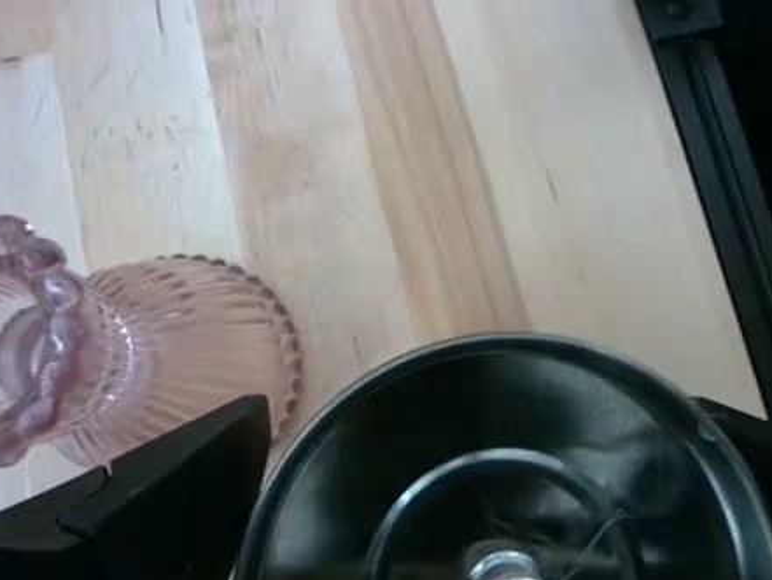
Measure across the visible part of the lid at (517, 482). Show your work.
Actual size ~ 6.7 cm
Edges: (272, 481), (752, 483)
Size in pixels = sqrt((752 - 272)**2 + (483 - 481)**2) = 480 px
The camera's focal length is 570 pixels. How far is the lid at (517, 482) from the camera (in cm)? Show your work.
Depth = focal length * actual size / size in pixels = 570 * 6.7 / 480 = 8.0 cm
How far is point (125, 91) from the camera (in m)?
0.173
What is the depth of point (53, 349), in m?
0.076
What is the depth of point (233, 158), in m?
0.172
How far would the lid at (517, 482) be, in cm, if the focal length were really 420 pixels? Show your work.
Depth = focal length * actual size / size in pixels = 420 * 6.7 / 480 = 5.9 cm
